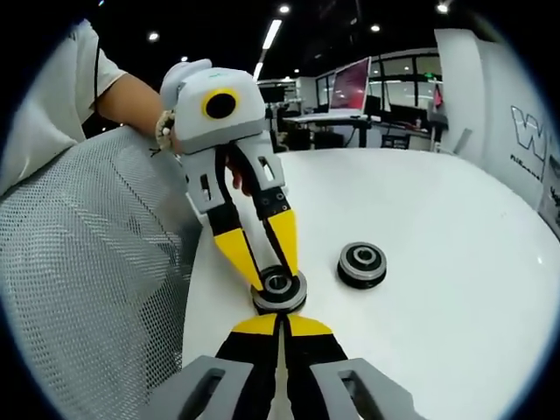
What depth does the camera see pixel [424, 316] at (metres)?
Roughly 0.10 meters.
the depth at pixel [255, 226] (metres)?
0.23 meters from the camera.
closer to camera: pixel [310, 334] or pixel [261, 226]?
Going with pixel [310, 334].
